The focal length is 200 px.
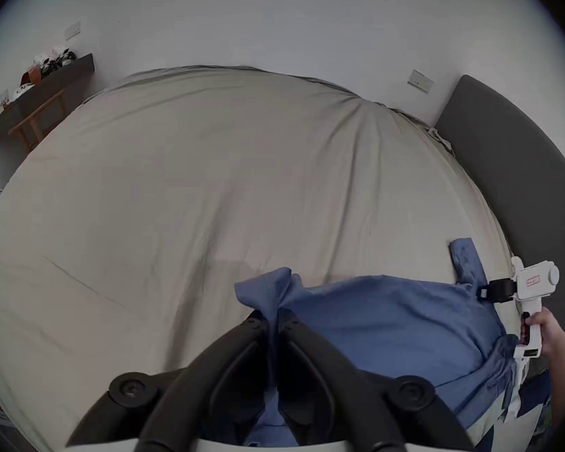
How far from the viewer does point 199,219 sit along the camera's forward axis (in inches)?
9.98

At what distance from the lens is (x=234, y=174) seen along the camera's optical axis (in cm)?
31.5

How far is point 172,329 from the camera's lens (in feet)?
0.556

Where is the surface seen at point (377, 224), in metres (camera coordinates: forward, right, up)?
(0.319, 0.166, 0.003)

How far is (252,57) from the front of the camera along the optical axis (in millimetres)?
746

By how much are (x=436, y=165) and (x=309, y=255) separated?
709mm

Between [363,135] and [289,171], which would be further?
[363,135]

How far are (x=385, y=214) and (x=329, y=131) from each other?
0.933 feet

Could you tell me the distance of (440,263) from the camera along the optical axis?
1.000 ft

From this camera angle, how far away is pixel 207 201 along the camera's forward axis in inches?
10.78

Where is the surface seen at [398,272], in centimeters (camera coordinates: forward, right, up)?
(27.3, 18.6, -7.4)

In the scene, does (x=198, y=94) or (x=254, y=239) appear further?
(x=198, y=94)

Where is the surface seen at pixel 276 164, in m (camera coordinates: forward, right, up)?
(0.352, -0.011, 0.115)

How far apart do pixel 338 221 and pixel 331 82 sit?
968 mm

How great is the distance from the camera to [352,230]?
0.977 feet

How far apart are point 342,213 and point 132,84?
3.426 feet

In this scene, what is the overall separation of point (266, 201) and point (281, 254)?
91mm

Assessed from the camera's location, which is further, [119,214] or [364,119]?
[364,119]

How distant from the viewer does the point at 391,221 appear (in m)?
0.333

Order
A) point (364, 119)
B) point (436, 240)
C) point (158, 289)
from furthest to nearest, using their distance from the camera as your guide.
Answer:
point (364, 119) > point (436, 240) > point (158, 289)

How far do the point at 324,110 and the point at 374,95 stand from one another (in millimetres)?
620

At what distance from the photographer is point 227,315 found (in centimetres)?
19.3

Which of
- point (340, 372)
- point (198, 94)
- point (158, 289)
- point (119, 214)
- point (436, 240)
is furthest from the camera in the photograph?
point (198, 94)
